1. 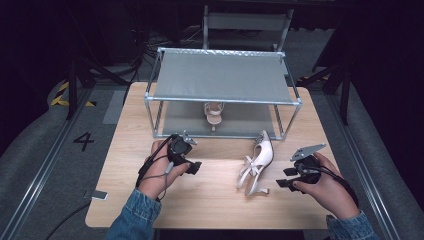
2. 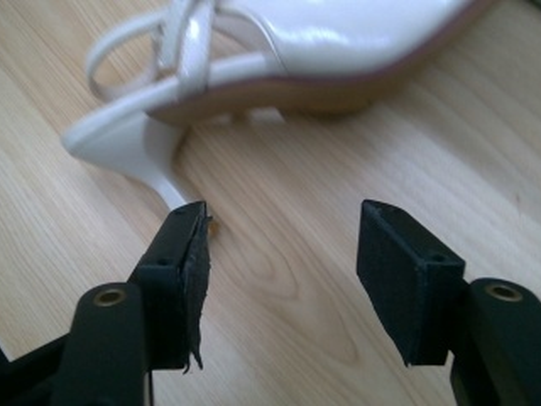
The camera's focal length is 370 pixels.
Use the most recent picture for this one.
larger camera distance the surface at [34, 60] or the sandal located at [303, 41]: the surface at [34, 60]
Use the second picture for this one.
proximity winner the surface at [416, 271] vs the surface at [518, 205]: the surface at [416, 271]
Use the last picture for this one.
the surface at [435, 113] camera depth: 18.2 cm
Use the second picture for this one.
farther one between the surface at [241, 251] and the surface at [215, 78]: the surface at [241, 251]
